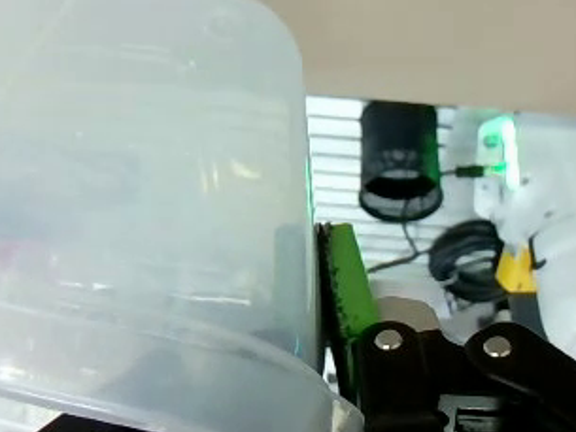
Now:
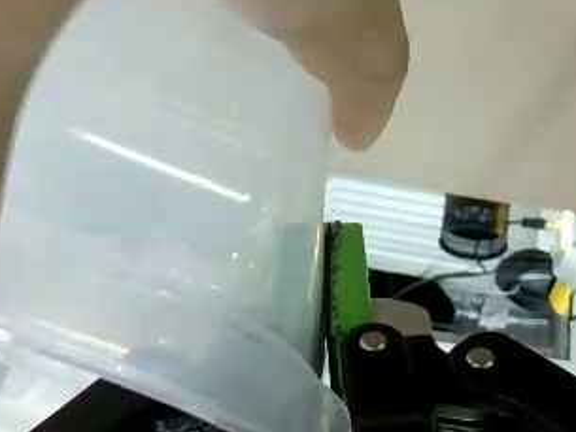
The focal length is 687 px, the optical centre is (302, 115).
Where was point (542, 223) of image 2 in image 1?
[481, 170]
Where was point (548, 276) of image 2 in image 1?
[491, 251]
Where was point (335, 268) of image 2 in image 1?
on the gripper
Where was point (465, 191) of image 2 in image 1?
[383, 88]
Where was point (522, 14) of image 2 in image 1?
out of view
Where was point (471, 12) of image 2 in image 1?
out of view
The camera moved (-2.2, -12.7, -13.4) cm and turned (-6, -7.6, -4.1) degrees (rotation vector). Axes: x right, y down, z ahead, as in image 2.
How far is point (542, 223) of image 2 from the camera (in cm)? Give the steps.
Same point in image 1: (481, 170)
Lens distortion: too large to triangulate
Estimated depth ≈ 77.5 cm
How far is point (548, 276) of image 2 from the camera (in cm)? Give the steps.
Same point in image 1: (491, 251)
Lens distortion: too large to triangulate
Estimated depth ≈ 93.3 cm
